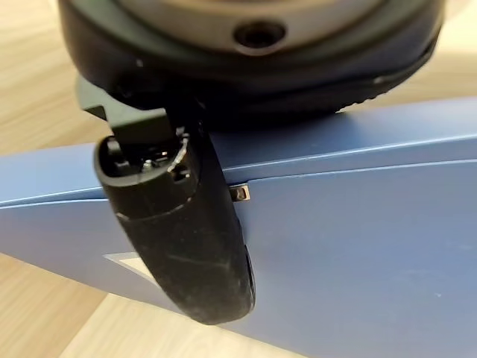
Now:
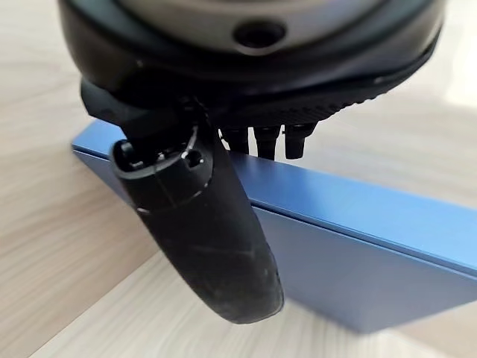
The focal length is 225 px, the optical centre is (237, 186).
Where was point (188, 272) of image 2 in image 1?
on the gripper
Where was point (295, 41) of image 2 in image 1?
on the gripper
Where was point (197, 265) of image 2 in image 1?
on the gripper
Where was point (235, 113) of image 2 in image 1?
on the gripper
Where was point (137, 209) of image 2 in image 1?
on the gripper
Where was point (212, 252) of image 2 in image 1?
on the gripper
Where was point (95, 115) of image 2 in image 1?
on the gripper
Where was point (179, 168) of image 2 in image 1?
on the gripper
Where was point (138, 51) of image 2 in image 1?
on the gripper
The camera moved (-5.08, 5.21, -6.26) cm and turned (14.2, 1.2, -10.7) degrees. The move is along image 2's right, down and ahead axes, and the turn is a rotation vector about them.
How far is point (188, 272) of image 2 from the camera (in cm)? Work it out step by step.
In image 1: it moves with the camera, so can't triangulate
Depth ≈ 7.3 cm
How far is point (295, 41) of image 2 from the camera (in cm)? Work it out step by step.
In image 1: it moves with the camera, so can't triangulate
Depth ≈ 4.7 cm
